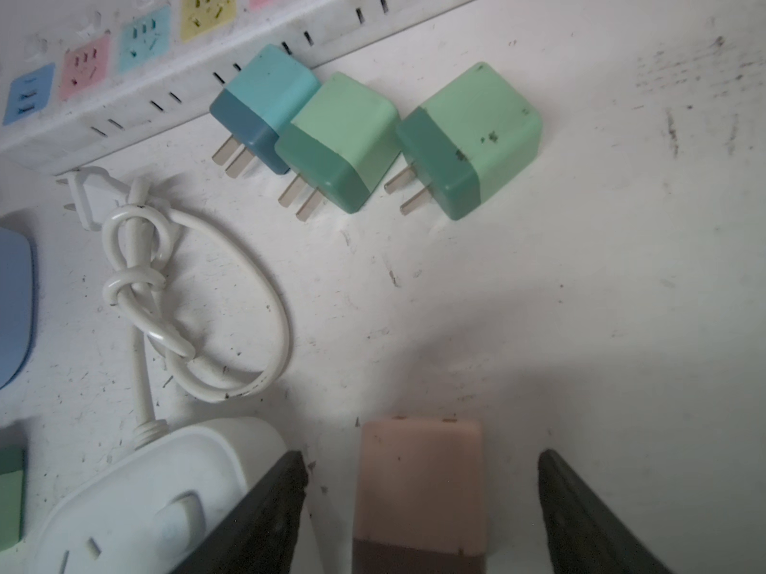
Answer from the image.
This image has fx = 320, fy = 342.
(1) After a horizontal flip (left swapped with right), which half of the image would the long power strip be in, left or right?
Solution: right
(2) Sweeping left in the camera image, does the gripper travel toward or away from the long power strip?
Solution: toward
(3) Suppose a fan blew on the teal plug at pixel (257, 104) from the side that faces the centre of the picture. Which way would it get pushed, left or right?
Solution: left
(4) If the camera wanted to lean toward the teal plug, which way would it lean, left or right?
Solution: left
